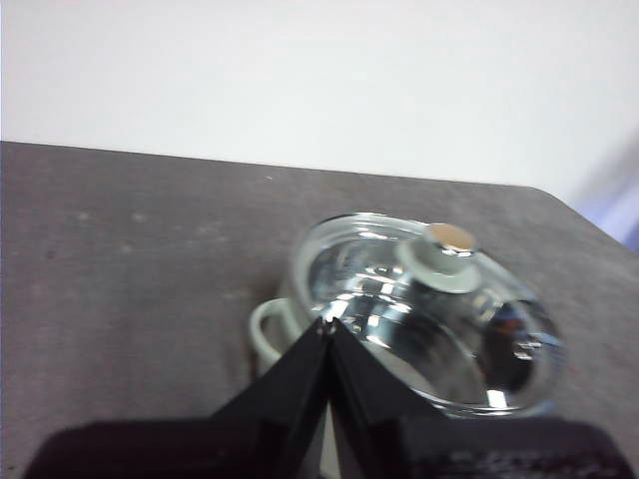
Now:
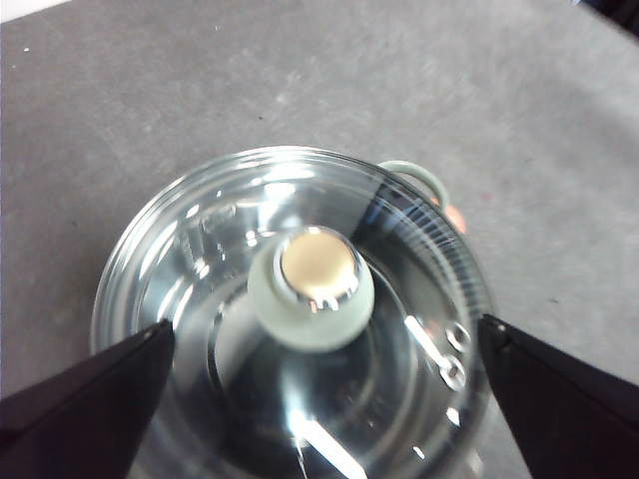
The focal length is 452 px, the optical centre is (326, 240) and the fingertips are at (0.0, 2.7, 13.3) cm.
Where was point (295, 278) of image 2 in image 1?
[438, 238]
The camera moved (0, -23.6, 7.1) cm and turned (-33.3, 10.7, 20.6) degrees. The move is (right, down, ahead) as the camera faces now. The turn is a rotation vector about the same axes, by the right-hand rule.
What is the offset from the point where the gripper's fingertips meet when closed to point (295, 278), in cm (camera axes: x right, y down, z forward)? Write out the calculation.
In image 1: (438, 238)
Lens distortion: small
Corrected for the turn = (438, 238) rotated by (33.3, -10.7, -20.6) degrees = (302, -84)
Disparity in y = -84 − 278 = -362 px
Pixels from centre = -84 − 240 = -324 px
Depth = (focal length × move down − pixels from centre × move ahead) / disparity = (452 × (-23.6) − (-324) × 7.1) / (-362) = (-10667.2 − (-2300.4)) / (-362) = -8366.8 / (-362) = 23.1 cm
Right of the camera = (x − centre x) × depth / focal length = (295 − 326) × 23.1 / 452 = -1.6 cm
Down from the camera = (y − centre y) × depth / focal length = (278 − 240) × 23.1 / 452 = 1.9 cm
Offset = (right, down, depth) − fingertips = (-1.6, 1.9, 23.1) − (0.0, 2.7, 13.3) = (-1.6, -0.8, 9.8) cm
Between the fingers? no
